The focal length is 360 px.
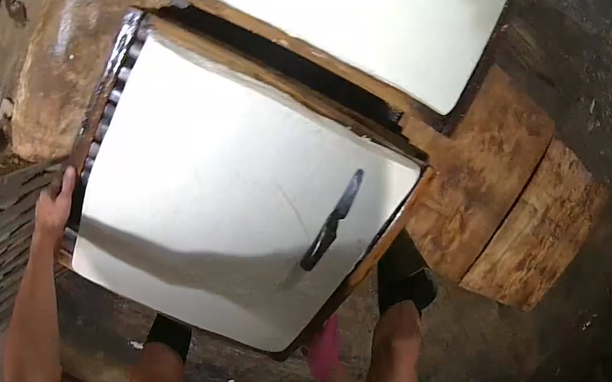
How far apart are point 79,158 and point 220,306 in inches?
14.27

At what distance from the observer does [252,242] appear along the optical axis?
585mm

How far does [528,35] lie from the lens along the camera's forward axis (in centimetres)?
83.7

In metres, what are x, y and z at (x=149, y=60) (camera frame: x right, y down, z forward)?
(-0.214, -0.179, 0.442)

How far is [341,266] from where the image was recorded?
64.4 cm

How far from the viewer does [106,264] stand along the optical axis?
1.877 ft

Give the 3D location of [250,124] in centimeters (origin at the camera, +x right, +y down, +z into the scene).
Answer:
(-7.9, -9.4, 50.1)

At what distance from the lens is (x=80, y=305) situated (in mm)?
1051

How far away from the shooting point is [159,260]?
1.896 feet

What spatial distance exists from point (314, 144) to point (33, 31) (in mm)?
754

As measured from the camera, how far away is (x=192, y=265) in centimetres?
59.0

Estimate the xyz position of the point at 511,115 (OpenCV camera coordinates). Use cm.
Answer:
(61.0, -19.3, 91.6)

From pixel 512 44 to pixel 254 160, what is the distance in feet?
2.708

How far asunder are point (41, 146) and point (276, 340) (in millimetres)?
741

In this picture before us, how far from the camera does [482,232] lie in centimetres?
106.8

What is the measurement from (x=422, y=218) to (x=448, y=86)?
52.6cm

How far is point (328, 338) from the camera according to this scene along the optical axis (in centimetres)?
67.9
